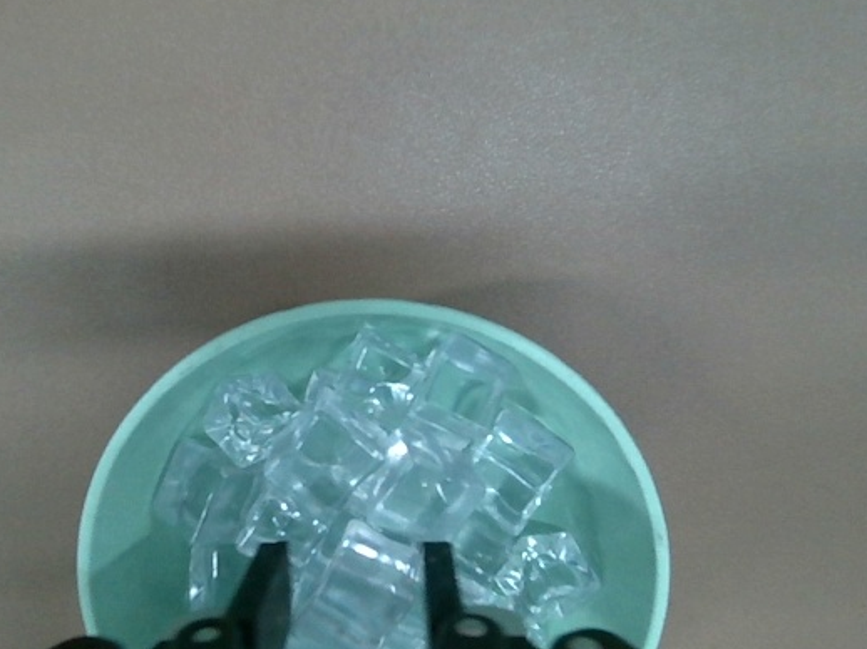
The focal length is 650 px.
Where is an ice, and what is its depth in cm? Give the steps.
Location: (250, 410)
Opposite edges: (220, 384), (274, 437)
Span in pixels = sqrt((274 - 220)**2 + (437 - 384)**2) = 76 px
Physical span ~ 2.0 cm
Distance from the camera = focal length * physical span / span in pixels = 650 * 2.0 / 76 = 17.1 cm
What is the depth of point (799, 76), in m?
0.175
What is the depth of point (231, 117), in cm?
17.8
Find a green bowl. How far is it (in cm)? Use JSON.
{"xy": [131, 561], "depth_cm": 16.1}
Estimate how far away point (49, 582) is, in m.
0.207
